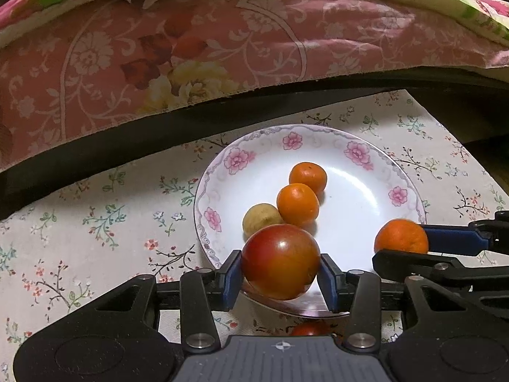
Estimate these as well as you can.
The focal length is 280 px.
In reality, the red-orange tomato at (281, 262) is 39mm wide.
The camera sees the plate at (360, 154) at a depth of 257mm.
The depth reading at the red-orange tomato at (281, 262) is 128mm.
